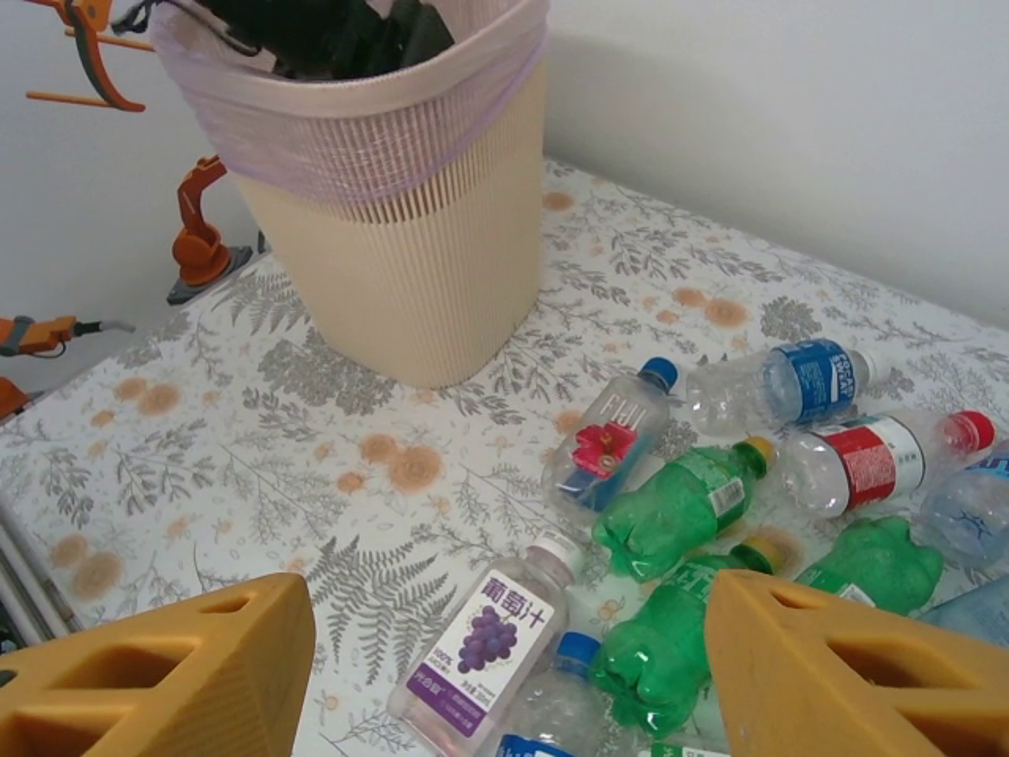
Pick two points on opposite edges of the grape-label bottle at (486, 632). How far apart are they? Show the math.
Real size ≈ 6.0 cm
Edges: (458, 610), (532, 669)
Apparent size = √((532 - 458)² + (669 - 610)²) = 95 px
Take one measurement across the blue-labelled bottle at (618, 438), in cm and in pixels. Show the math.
Real size ≈ 5.6 cm
Edges: (584, 413), (643, 458)
Apparent size = √((643 - 584)² + (458 - 413)²) = 74 px
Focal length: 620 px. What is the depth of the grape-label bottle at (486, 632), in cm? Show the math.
Distance = focal length × real size / apparent size = 620 × 6.0 / 95 = 39.2 cm
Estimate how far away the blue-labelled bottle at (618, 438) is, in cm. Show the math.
Distance = focal length × real size / apparent size = 620 × 5.6 / 74 = 46.9 cm
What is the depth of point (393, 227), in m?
0.43
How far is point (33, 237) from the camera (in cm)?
62.6
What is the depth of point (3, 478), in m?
0.57
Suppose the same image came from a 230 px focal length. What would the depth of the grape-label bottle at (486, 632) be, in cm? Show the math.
Distance = focal length × real size / apparent size = 230 × 6.0 / 95 = 14.5 cm
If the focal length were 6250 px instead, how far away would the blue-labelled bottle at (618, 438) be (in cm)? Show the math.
Distance = focal length × real size / apparent size = 6250 × 5.6 / 74 = 473.0 cm
